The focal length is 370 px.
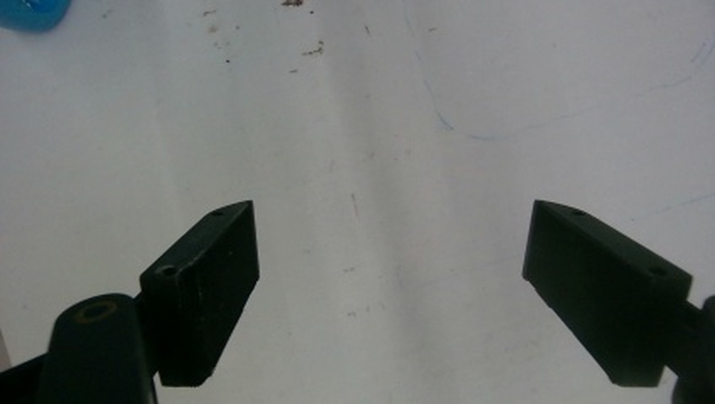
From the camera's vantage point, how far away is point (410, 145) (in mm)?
224

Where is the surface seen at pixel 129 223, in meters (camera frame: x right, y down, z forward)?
(-0.143, 0.014, 0.229)

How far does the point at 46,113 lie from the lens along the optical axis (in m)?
0.23

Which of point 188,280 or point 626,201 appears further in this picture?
point 626,201

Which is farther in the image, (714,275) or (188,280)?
(714,275)

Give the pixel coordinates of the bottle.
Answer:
(27, 12)

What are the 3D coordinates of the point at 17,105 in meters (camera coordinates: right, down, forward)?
(-0.213, -0.061, 0.229)

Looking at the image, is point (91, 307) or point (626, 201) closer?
point (91, 307)

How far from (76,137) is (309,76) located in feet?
0.50

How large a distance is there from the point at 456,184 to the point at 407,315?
86 mm

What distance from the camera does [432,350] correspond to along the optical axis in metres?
0.23

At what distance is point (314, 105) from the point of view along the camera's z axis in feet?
0.74

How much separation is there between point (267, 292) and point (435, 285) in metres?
0.10

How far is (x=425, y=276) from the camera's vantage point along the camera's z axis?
22.5cm

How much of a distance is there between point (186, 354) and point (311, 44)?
0.656ft

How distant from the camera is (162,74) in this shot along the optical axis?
0.744 feet

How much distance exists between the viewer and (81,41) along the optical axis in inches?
8.97

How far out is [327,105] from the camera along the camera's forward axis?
22.5 centimetres
